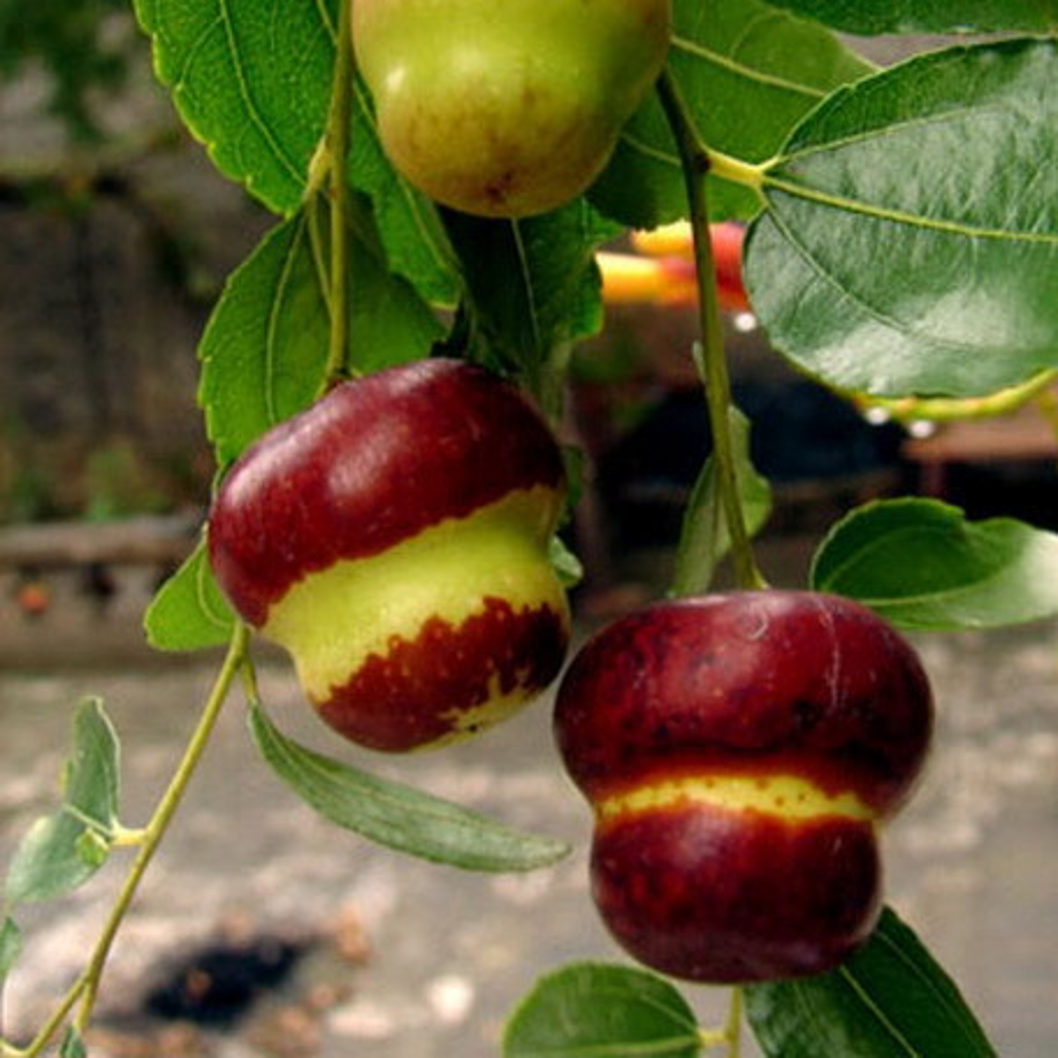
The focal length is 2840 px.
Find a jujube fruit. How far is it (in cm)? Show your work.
Position in the image: (404, 551)
Edges: (377, 374), (432, 741)
Size in pixels = √((432 − 377)² + (741 − 374)²) = 371 px
True size ≈ 2.8 cm
Depth = focal length × true size ÷ size in pixels = 2840 × 2.8 ÷ 371 = 21.4 cm
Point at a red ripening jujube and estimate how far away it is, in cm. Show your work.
Position in the image: (741, 776)
Edges: (704, 980), (778, 590)
Size in pixels = √((778 − 704)² + (980 − 590)²) = 397 px
True size ≈ 3.0 cm
Depth = focal length × true size ÷ size in pixels = 2840 × 3.0 ÷ 397 = 21.5 cm
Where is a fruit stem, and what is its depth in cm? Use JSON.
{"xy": [342, 107], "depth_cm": 23.2}
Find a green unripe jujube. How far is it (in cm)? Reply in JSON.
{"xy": [506, 42], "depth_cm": 21.0}
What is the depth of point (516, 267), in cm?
24.3
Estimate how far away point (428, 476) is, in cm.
21.6
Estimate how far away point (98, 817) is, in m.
0.27
